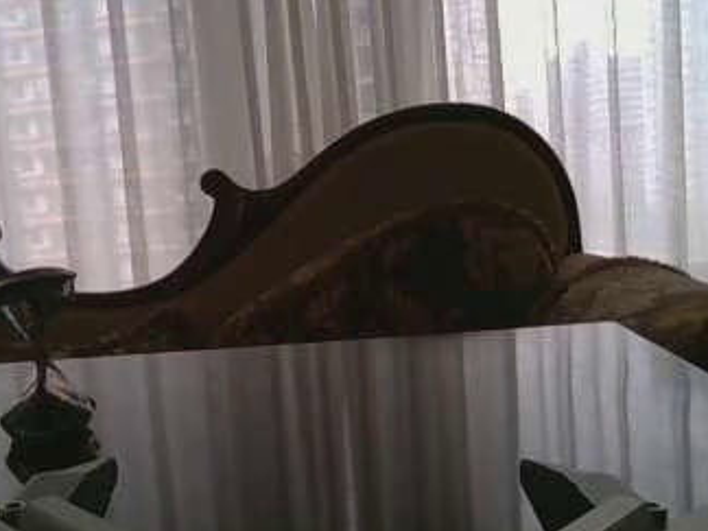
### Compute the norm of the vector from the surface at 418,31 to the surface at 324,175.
2.7ft

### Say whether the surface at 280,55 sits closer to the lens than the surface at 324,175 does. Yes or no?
no

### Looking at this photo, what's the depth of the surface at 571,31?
8.4ft

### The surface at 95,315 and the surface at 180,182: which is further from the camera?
the surface at 180,182

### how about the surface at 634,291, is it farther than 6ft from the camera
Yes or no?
no

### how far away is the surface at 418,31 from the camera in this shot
8.4ft

